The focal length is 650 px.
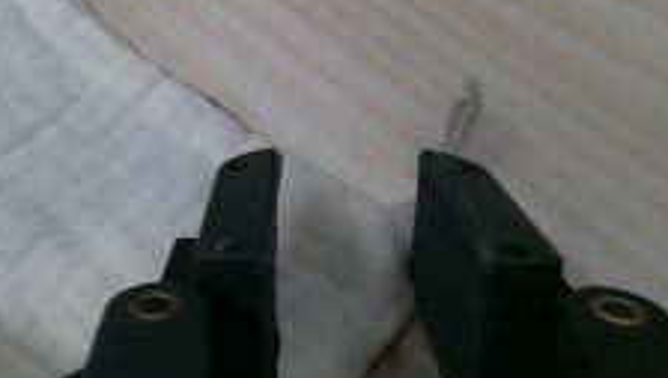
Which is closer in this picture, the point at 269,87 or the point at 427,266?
the point at 427,266

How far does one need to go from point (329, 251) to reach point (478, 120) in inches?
1.94

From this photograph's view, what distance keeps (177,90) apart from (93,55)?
0.071 ft

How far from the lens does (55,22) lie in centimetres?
13.9

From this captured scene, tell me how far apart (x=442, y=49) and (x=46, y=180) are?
8.5cm

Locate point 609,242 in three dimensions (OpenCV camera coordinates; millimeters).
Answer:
(49, 9, 120)

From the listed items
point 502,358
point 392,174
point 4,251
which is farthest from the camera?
point 392,174

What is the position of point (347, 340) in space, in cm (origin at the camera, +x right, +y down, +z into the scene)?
(0.2, 2.1, 9.3)

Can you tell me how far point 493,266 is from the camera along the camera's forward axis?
71 millimetres

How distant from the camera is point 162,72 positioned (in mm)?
133

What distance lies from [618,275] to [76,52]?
0.381 ft

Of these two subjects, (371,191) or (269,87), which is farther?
(269,87)

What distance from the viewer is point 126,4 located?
0.141 meters

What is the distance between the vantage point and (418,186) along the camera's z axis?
0.314 feet

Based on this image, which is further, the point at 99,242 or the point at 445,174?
the point at 99,242

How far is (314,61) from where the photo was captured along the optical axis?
0.444 feet

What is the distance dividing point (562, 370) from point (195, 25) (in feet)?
0.342

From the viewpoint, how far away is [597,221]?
122mm

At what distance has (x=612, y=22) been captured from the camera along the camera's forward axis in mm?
140

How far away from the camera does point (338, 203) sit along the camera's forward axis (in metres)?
0.102

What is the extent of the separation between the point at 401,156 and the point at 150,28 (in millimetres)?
62

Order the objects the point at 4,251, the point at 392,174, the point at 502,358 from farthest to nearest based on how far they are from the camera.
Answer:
the point at 392,174 → the point at 4,251 → the point at 502,358

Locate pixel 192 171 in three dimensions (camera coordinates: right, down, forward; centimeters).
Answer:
(-2.6, -0.3, 11.8)
